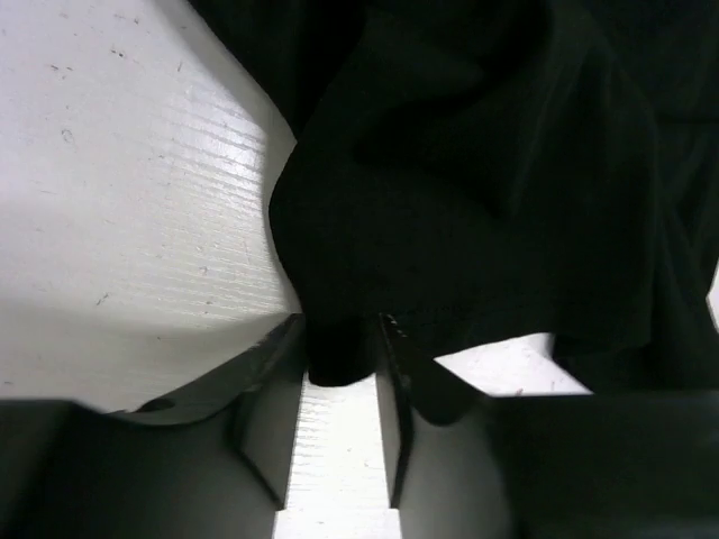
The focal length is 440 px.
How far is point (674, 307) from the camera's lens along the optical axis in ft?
0.736

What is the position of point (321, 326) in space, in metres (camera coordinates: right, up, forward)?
(-0.010, -0.018, 0.154)

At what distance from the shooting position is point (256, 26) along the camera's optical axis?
12.7 cm

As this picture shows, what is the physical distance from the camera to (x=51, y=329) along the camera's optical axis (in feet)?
0.396

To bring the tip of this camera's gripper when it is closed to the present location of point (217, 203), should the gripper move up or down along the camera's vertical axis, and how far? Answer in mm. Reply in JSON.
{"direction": "up", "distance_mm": 39}

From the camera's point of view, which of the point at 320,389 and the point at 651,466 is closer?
the point at 651,466

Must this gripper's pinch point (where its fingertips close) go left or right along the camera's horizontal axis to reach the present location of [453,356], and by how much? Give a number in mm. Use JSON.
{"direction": "right", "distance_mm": 48}

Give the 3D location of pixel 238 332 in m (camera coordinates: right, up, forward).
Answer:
(-0.037, -0.019, 0.145)

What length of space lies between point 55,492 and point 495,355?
0.188 m

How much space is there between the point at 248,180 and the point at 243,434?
0.087 metres

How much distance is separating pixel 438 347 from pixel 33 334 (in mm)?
137

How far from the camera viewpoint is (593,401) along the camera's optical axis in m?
0.034

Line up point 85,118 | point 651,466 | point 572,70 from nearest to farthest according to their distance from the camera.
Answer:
point 651,466, point 85,118, point 572,70

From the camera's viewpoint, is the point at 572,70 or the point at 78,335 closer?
the point at 78,335

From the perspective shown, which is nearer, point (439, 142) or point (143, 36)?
point (143, 36)

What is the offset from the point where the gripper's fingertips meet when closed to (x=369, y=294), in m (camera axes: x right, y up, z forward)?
(0.011, 0.010, 0.009)

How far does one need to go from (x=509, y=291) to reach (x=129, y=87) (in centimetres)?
16.0

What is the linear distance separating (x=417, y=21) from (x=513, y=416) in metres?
0.151

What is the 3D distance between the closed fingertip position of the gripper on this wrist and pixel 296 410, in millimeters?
31

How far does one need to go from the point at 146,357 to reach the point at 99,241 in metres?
0.037

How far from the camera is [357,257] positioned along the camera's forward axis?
15.4 centimetres

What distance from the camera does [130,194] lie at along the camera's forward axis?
0.411 ft

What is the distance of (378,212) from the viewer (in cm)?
15.6

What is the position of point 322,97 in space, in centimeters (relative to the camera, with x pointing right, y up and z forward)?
(-0.9, 5.6, 13.7)

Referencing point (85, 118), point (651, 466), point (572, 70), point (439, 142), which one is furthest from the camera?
point (572, 70)

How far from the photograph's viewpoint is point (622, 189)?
19.8 centimetres

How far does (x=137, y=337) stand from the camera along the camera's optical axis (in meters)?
0.131
